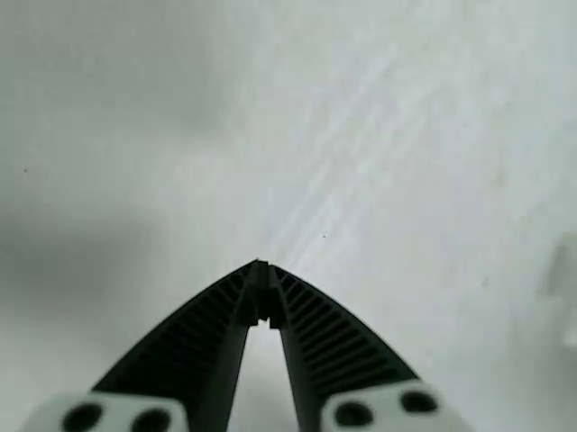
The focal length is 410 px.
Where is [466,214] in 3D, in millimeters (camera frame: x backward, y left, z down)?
(-172, -75, -1)

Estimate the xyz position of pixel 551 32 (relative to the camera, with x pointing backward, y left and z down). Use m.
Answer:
(-0.149, -0.097, -0.068)

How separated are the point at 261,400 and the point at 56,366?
0.330 feet

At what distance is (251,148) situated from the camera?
0.163 meters

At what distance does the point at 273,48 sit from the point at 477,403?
0.634 ft

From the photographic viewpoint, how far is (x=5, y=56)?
0.498ft

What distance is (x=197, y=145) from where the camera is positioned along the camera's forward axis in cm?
16.3

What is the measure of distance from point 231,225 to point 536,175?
0.419 ft

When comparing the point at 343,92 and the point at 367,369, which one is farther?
the point at 343,92

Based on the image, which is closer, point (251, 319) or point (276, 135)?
point (251, 319)

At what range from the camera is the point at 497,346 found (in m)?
0.194

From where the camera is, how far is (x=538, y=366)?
197mm

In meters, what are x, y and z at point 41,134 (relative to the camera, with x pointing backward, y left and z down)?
(-0.161, 0.097, -0.032)

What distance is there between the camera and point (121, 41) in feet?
0.494

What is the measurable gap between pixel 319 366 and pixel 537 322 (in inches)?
5.92

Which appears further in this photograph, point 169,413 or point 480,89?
point 480,89

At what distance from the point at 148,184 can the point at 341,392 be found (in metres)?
0.121

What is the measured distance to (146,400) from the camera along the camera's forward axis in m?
0.075

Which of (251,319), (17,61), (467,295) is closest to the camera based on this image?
(251,319)

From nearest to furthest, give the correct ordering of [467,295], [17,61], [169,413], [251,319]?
1. [169,413]
2. [251,319]
3. [17,61]
4. [467,295]

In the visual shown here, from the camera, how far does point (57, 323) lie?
0.189m

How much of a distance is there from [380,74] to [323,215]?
0.196 feet

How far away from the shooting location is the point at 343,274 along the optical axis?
18.1cm
